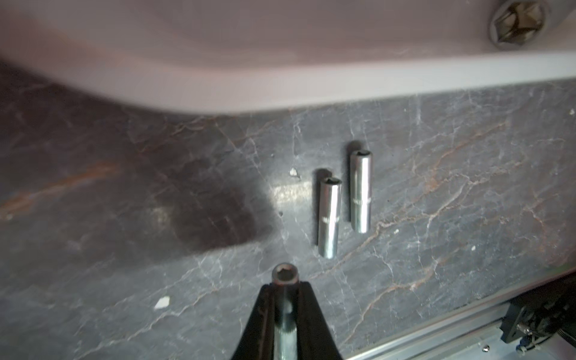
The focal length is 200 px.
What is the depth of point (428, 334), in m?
0.216
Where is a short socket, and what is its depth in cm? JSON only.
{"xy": [331, 184], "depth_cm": 11.0}
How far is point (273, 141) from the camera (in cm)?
10.2
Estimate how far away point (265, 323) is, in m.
0.069
